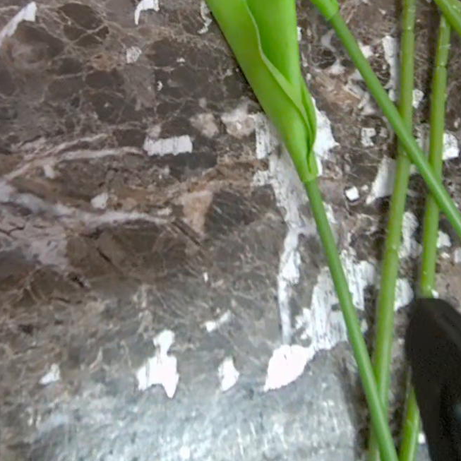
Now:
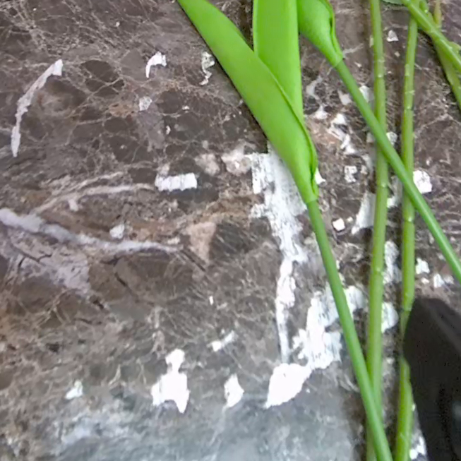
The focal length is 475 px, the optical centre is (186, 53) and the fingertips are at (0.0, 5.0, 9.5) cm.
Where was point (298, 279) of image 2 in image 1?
[304, 254]
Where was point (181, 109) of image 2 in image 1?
[175, 62]
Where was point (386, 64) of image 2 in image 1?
[416, 11]
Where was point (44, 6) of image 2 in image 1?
out of view
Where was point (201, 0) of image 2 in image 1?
out of view
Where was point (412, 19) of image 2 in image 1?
out of view
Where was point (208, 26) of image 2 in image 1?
out of view
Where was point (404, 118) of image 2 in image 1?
[434, 74]
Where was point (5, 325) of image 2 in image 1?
out of view
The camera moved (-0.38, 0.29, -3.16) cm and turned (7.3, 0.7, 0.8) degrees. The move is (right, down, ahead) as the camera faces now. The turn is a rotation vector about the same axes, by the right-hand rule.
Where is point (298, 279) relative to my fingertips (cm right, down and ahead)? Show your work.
In image 1: (304, 254)
Lens distortion: small
Without the rotation = (304, 254) rotated by (-7.3, -0.7, -0.8) degrees = (309, 327)
Shift in y = 327 - 279 = 48 px
Pixels from centre = 327 - 53 = 274 px
Depth = (focal length * move down - pixels from centre * move ahead) / shift = (475 * 0.29 - 274 * (-3.16)) / 48 = (137.75 - (-865.84)) / 48 = 1003.59 / 48 = 20.9 cm
Right of the camera ≈ 4.9 cm
Down from the camera ≈ 9.3 cm
Offset = (right, down, depth) - fingertips = (4.9, 9.3, 20.9) - (0.0, 5.0, 9.5) = (4.9, 4.3, 11.4) cm
Is that point where the fingertips would close? no
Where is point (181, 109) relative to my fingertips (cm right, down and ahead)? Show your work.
In image 1: (175, 62)
Lens distortion: small, but non-square pixels can throw off triangulation
Depth ≈ 21.4 cm
Right of the camera = (x - centre x) * depth / focal length = (181 - 186) * 21.4 / 475 = -0.2 cm
Down from the camera = (y - centre y) * depth / focal length = (109 - 53) * 21.4 / 475 = 2.5 cm
Offset = (right, down, depth) - fingertips = (-0.2, 2.5, 21.4) - (0.0, 5.0, 9.5) = (-0.2, -2.5, 11.9) cm
Is that point where the fingertips would close? no
